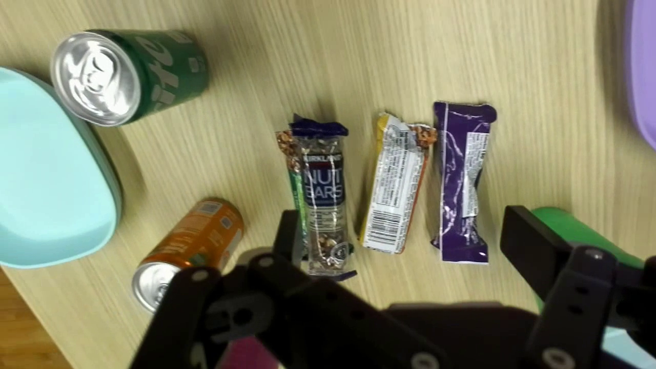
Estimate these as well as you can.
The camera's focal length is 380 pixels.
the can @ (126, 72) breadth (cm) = 6
